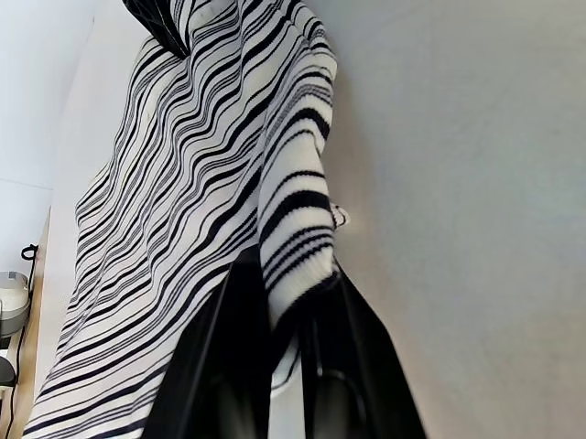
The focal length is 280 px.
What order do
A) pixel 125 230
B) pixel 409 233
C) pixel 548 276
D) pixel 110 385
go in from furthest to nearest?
pixel 125 230 > pixel 110 385 > pixel 409 233 > pixel 548 276

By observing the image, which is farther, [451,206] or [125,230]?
[125,230]

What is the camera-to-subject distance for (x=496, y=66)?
0.077 meters

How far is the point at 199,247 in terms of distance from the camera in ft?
0.464

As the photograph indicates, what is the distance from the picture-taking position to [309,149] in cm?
8.0

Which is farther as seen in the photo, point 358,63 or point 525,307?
point 358,63

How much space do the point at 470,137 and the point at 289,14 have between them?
0.100 metres

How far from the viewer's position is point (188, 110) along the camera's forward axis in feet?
0.608

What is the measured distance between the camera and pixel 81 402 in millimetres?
193

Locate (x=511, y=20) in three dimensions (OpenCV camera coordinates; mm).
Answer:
(61, -60, 76)

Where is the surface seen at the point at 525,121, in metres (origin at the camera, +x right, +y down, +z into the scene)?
(0.059, -0.029, 0.071)

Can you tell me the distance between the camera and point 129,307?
187 mm

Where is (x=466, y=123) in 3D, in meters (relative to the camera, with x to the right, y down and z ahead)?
(0.050, -0.032, 0.080)

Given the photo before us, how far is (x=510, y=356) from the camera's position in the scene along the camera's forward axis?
65mm

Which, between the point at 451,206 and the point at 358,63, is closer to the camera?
the point at 451,206

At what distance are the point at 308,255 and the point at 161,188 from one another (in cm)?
17.3

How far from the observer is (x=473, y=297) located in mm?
72

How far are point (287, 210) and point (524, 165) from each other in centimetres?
6.1

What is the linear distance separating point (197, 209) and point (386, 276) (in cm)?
10.6

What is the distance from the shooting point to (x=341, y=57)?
105 millimetres

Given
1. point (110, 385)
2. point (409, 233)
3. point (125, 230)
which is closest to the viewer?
point (409, 233)

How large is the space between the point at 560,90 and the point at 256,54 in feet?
0.389

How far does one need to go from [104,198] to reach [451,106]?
11.62 inches
